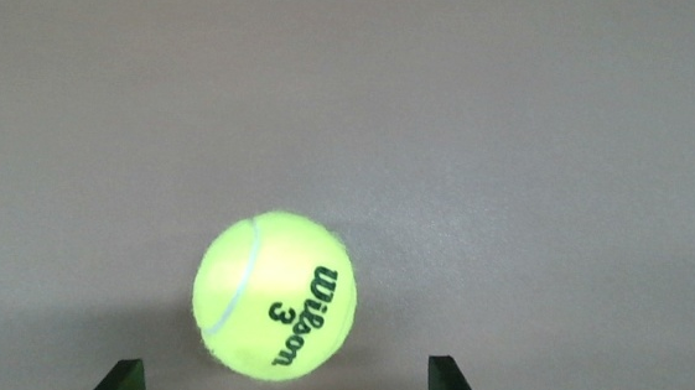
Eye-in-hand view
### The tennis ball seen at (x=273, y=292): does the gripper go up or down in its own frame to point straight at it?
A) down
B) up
B

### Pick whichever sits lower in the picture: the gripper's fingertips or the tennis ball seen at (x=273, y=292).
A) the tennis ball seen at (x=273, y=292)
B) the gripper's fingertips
B

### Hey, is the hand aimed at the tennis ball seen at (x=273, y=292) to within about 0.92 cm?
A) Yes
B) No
B

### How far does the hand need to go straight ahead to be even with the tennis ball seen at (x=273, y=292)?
1.2 cm

